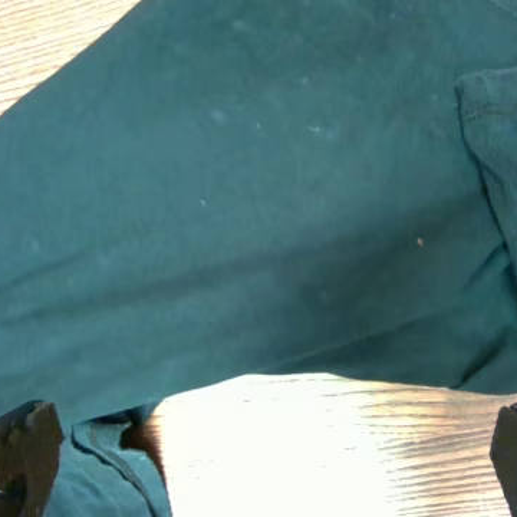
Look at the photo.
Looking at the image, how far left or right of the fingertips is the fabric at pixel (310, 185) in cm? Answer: My estimate is 1.7 centimeters to the right.
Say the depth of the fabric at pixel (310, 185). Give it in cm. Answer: Somewhere near 24.1 centimeters.
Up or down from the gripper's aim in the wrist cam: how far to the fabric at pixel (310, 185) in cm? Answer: A correction of 0.4 centimeters up.
